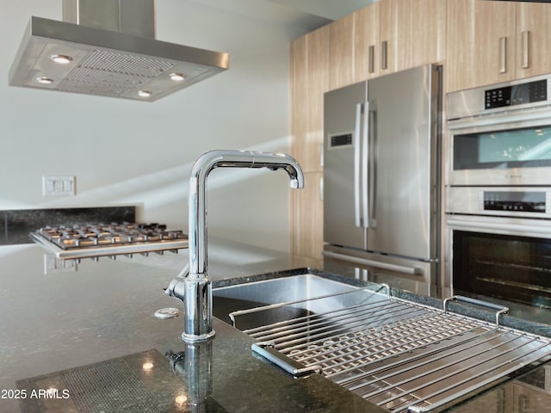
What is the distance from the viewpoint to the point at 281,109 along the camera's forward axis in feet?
11.2

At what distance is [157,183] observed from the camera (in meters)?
2.83

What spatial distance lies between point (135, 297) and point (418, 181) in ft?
5.88

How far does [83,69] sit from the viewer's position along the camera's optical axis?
174 cm

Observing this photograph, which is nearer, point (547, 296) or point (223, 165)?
point (223, 165)

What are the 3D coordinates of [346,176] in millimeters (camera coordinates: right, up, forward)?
(465, 194, 2809)

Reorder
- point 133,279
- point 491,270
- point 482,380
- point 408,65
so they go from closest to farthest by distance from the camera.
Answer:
point 482,380 < point 133,279 < point 491,270 < point 408,65

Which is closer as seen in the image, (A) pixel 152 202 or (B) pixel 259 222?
(A) pixel 152 202

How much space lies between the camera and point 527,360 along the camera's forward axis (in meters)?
0.69

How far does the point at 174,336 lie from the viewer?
0.69m

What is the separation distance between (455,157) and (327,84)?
45.6 inches

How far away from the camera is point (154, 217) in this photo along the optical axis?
111 inches

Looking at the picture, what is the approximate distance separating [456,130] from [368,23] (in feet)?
3.19

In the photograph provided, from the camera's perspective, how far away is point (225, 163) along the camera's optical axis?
0.67 m

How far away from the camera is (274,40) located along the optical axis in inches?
131

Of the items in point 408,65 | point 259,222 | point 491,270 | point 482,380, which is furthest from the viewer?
point 259,222

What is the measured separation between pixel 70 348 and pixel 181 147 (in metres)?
2.38

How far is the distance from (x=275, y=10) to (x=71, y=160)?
1.76 metres

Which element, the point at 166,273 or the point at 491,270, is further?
the point at 491,270

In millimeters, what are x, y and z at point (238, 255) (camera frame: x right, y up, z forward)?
(-140, -185, 1603)

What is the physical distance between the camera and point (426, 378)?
78 centimetres

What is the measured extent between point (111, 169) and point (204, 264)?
219cm

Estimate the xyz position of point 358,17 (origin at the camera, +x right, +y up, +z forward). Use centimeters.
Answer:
(53, 122, 276)
